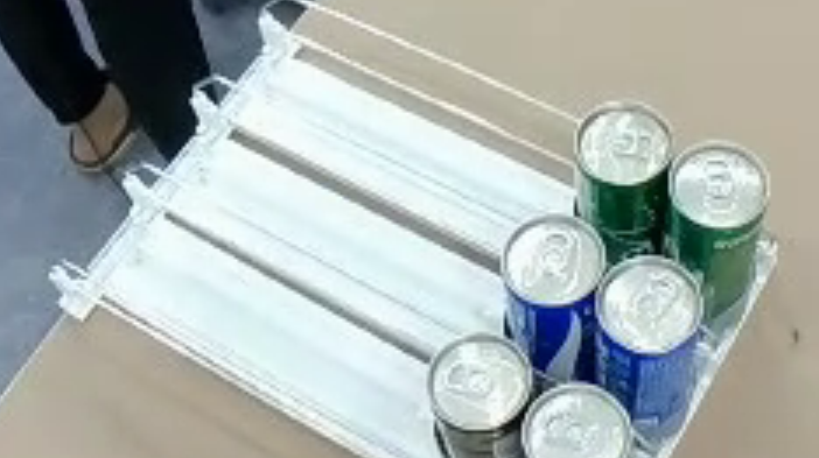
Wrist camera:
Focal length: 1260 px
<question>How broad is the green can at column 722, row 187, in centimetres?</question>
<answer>About 4.7 centimetres across.</answer>
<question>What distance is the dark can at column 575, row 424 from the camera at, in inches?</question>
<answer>Roughly 23.2 inches.</answer>
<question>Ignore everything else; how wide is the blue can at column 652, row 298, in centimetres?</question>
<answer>Something like 4.5 centimetres.</answer>
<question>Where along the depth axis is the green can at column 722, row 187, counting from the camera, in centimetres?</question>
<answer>Roughly 62.7 centimetres.</answer>
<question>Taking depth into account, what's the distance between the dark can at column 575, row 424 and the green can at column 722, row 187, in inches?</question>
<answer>5.6 inches or so.</answer>
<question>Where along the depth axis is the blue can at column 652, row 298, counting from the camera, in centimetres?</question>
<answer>Somewhere near 59.8 centimetres.</answer>
